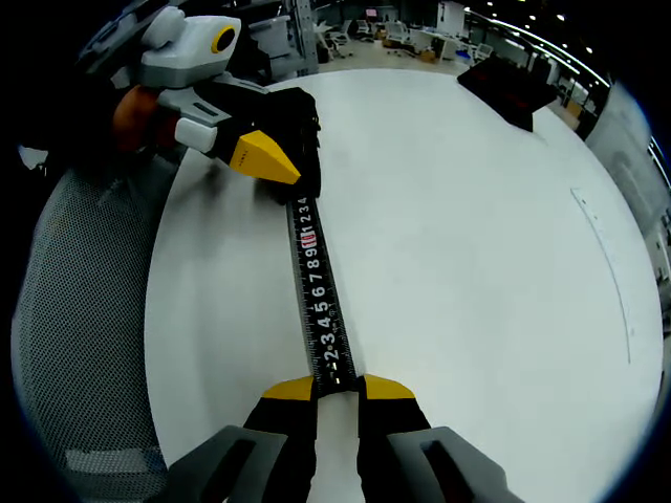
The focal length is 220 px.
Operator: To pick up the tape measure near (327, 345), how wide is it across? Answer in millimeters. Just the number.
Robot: 23
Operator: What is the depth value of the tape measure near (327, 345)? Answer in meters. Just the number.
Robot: 0.114
